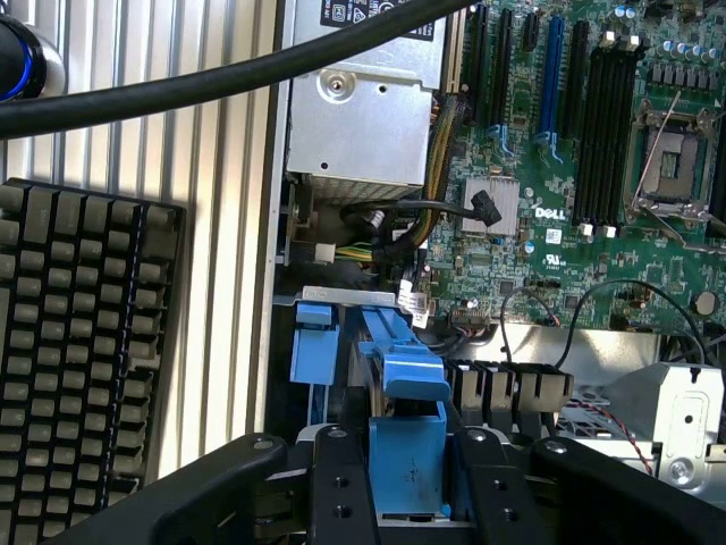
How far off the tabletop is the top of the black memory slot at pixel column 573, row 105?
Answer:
2.0 centimeters
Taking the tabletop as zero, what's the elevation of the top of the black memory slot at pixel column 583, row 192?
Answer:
1.9 centimeters
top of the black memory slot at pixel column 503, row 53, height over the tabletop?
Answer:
2.5 centimeters
